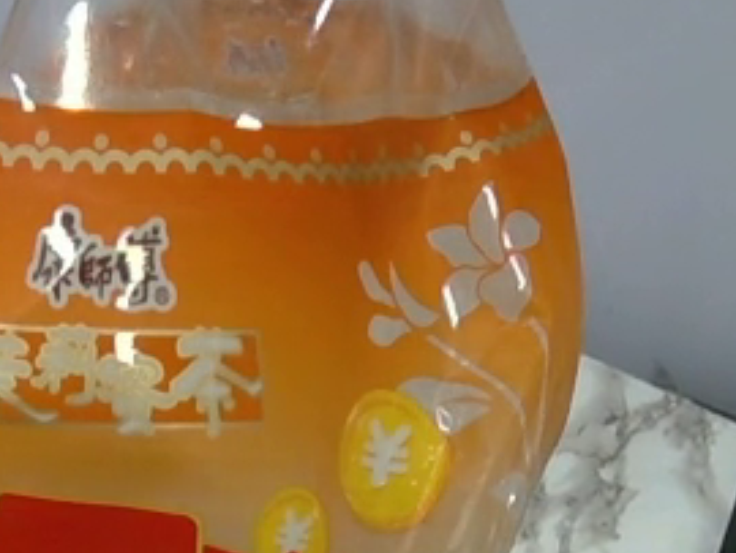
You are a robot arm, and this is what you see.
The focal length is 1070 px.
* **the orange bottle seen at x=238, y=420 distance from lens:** 7 centimeters
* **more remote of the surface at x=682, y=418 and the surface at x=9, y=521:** the surface at x=682, y=418
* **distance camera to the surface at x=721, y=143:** 67 centimeters
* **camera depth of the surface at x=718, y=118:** 67 centimeters
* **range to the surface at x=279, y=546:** 7 centimeters
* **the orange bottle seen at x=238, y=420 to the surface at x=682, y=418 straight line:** 64 centimeters
